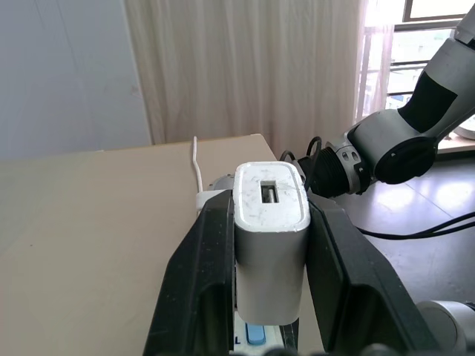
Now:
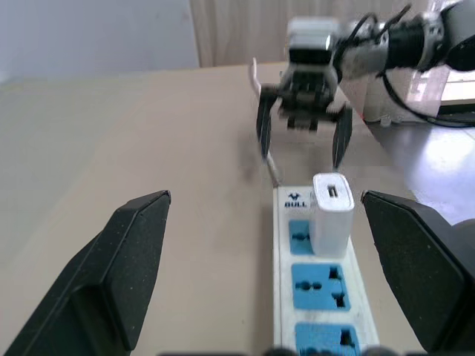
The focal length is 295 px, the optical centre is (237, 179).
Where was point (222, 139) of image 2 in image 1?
[155, 237]
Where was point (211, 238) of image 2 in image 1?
out of view
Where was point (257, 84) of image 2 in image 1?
[197, 167]
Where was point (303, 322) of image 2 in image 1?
out of view
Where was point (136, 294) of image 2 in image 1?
on the gripper
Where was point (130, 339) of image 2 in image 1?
on the gripper
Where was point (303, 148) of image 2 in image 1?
hidden
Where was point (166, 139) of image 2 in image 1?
[93, 239]
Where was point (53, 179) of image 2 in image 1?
out of view
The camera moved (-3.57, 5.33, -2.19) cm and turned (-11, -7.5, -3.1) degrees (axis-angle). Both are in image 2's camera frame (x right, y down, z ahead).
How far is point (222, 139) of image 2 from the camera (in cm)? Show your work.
Same point in image 1: (155, 237)
Lens distortion: small
With the camera's turn undone = (155, 237) rotated by (11, 7.5, 3.1) degrees = (195, 176)
Parallax in y = 176 − 139 = 37 px
Pixels from centre = 176 − 179 = -3 px
Depth = (focal length × move down − pixels from centre × move ahead) ÷ parallax = (295 × 5.33 − (-3) × (-2.19)) ÷ 37 = (1572.35 − 6.57) ÷ 37 = 1565.78 ÷ 37 = 42.3 cm
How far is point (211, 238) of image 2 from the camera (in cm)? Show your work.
Same point in image 1: out of view, so can't triangulate
Estimated depth ≈ 27.8 cm
